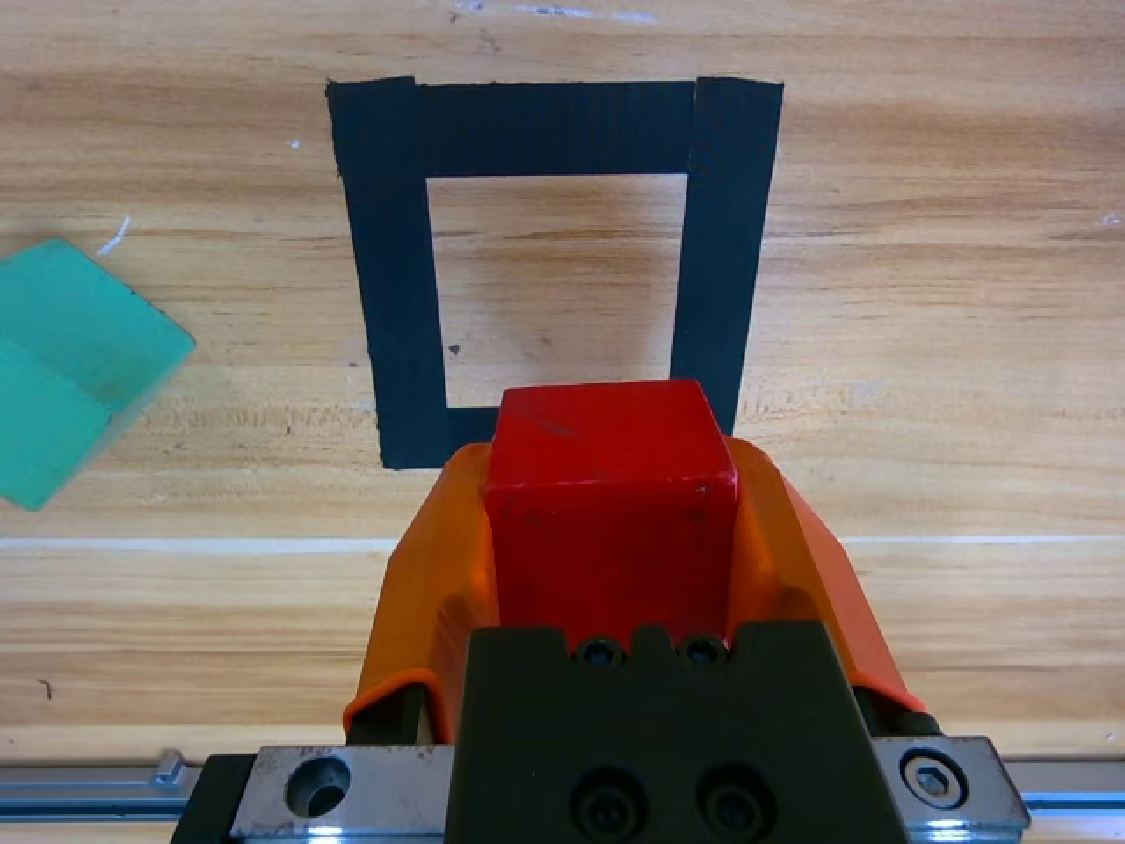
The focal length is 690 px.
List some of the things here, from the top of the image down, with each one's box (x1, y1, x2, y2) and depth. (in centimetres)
1. black tape square: [327, 77, 782, 469], 15.9 cm
2. green cube: [0, 239, 193, 510], 15.2 cm
3. metal rail: [0, 751, 1125, 823], 27.0 cm

